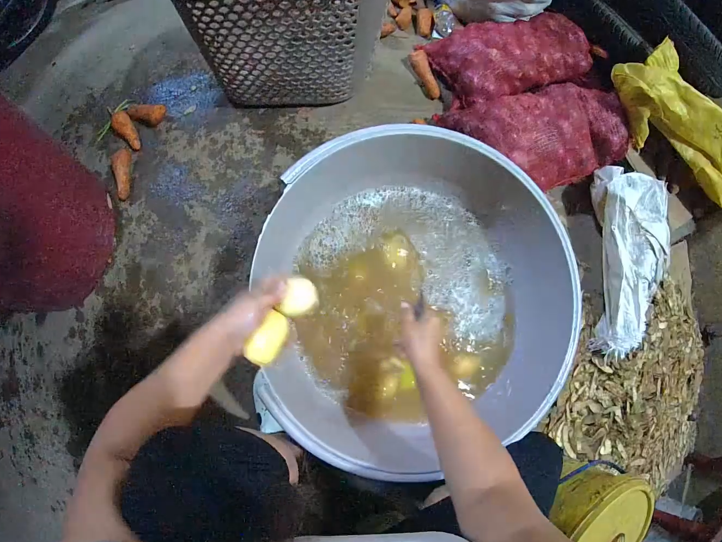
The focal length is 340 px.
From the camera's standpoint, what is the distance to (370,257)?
63.1cm

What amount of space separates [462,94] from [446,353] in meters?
0.610

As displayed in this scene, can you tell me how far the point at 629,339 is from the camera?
0.586m

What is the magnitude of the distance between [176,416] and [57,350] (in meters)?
0.671

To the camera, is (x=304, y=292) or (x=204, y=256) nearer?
(x=304, y=292)

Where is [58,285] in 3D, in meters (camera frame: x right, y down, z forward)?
(-0.797, 0.018, 0.614)

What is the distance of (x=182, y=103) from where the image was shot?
2.369 feet

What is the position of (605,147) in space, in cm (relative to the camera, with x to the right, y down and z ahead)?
(64.6, -33.6, 66.5)

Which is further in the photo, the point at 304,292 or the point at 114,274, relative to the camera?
the point at 114,274

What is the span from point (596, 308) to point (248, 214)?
87.6 cm

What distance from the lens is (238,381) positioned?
24.08 inches

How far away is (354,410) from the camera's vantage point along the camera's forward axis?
0.564 m

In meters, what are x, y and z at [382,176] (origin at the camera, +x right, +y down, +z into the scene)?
(0.045, -0.198, 0.686)

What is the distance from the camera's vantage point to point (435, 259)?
64.6cm

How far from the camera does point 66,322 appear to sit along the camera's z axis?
0.594 meters

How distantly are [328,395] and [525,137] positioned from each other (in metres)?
0.670

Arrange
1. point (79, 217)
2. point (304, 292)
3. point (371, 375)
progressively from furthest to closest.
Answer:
point (79, 217) → point (371, 375) → point (304, 292)

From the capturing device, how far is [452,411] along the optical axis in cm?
38.5

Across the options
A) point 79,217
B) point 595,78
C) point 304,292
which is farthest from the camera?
point 595,78

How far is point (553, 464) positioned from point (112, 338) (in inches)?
37.13

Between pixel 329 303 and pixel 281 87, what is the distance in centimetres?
48.0

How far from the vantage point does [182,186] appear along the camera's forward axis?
682mm

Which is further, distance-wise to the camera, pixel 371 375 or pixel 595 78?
pixel 595 78
